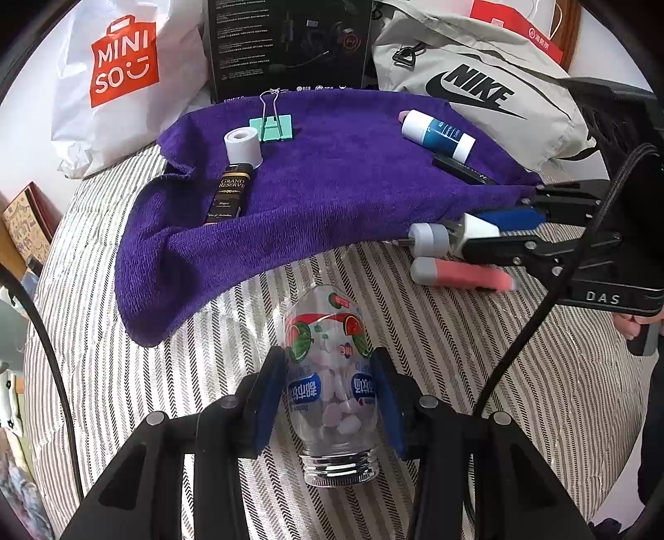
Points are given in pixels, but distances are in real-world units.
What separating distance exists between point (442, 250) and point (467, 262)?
0.073 ft

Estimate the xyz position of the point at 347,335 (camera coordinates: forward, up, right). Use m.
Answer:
(0.094, -0.018, 0.007)

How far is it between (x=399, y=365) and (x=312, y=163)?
172mm

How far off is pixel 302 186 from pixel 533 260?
165 millimetres

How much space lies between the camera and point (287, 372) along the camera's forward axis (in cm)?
10.0

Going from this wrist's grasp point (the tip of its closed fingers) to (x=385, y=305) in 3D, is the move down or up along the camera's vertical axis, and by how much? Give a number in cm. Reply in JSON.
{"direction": "up", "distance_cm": 2.5}

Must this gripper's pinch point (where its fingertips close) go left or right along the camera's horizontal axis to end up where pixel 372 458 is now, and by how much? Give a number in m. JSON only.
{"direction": "right", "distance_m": 0.018}

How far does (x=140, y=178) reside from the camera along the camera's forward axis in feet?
0.652

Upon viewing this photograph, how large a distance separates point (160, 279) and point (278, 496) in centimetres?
11.9

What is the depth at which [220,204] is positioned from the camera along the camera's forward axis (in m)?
0.156

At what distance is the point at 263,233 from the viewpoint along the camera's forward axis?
126mm

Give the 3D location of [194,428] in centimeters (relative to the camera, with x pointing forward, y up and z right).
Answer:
(6.7, -4.7, -4.4)

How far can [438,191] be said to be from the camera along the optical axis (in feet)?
0.465

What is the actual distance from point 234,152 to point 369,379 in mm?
187

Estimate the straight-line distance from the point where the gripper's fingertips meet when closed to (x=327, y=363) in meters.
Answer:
0.044

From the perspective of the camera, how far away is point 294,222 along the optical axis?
0.419ft

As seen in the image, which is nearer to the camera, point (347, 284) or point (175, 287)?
point (175, 287)

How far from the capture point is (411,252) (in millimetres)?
163

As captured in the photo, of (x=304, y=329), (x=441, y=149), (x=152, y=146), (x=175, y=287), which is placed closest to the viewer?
(x=304, y=329)

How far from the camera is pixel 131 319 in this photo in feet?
0.313

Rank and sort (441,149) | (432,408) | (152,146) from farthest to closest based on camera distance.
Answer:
(152,146)
(441,149)
(432,408)

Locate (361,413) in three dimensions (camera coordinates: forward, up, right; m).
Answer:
(0.084, -0.045, 0.012)

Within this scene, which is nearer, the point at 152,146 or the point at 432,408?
the point at 432,408

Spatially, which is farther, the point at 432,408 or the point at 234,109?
the point at 234,109

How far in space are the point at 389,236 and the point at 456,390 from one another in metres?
0.102

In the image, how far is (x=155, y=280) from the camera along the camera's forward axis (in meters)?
0.103

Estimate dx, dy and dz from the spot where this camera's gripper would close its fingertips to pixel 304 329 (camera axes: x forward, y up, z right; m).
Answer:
(-0.035, 0.019, -0.009)
